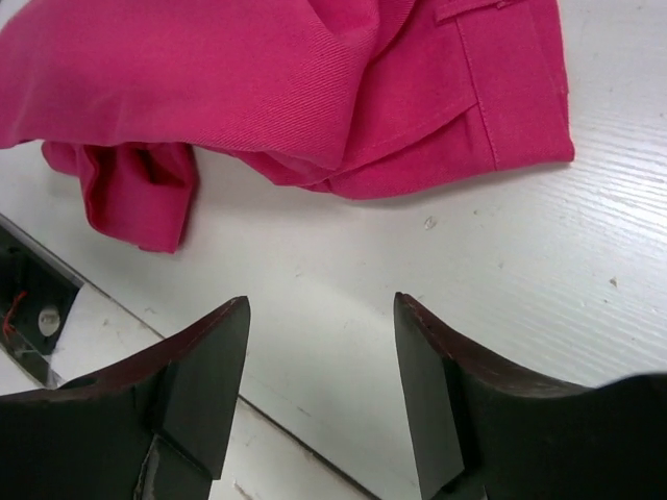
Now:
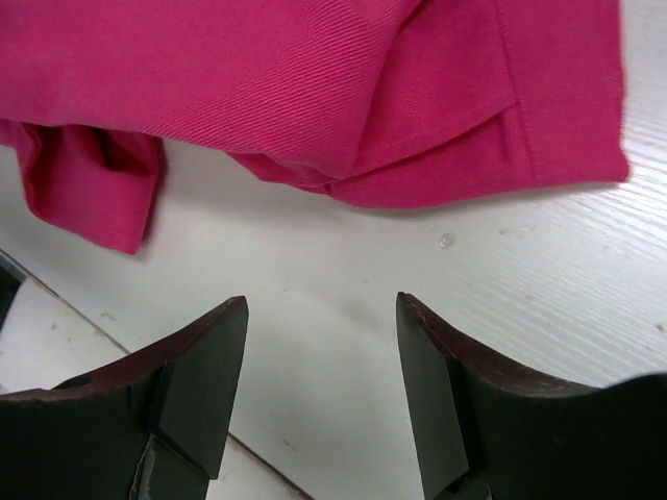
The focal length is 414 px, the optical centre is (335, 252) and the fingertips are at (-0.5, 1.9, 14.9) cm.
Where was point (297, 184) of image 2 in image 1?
[304, 185]
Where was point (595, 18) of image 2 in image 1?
[538, 33]
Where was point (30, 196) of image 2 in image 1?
[90, 212]
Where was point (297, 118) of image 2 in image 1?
[294, 121]
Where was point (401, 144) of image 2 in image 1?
[385, 143]
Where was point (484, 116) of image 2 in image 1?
[450, 116]
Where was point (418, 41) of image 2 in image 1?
[397, 62]
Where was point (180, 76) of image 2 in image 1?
[206, 98]
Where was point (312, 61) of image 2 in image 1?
[304, 78]
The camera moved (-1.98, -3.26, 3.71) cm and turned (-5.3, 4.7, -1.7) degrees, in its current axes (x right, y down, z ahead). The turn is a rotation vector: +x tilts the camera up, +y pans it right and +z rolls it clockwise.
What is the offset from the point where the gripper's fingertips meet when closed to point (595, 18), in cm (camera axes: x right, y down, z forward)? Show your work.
Match in image 1: (538, 33)
Lens distortion: small
Corrected for the turn = (538, 33) rotated by (5.3, -4.7, 1.7) degrees = (514, -3)
Shift in x = 514 - 595 = -81 px
Pixels from centre = 514 - 335 = 179 px
Depth = (focal length · move right - pixels from centre · move ahead) / shift = (414 · (-1.98) - 179 · 3.71) / (-81) = (-819.72 - 664.09) / (-81) = -1483.81 / (-81) = 18.3 cm
Right of the camera ≈ 11.7 cm
Down from the camera ≈ -10.6 cm
From the fingertips = (right, down, depth) - fingertips = (11.7, -10.6, 18.3) - (-0.5, 1.9, 14.9) = (12.2, -12.5, 3.4) cm
Between the fingers? no
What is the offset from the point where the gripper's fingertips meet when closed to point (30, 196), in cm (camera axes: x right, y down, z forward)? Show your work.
Match in image 1: (90, 212)
Lens distortion: small
Corrected for the turn = (90, 212) rotated by (5.3, -4.7, 1.7) degrees = (40, 161)
Shift in y = 161 - 196 = -35 px
Pixels from centre = 161 - 252 = -91 px
Depth = (focal length · move down - pixels from centre · move ahead) / shift = (414 · (-3.26) - (-91) · 3.71) / (-35) = (-1349.64 - (-337.61)) / (-35) = -1012.03 / (-35) = 28.9 cm
Right of the camera ≈ -21.6 cm
Down from the camera ≈ -4.0 cm
From the fingertips = (right, down, depth) - fingertips = (-21.6, -4.0, 28.9) - (-0.5, 1.9, 14.9) = (-21.1, -5.9, 14.0) cm
Between the fingers? no
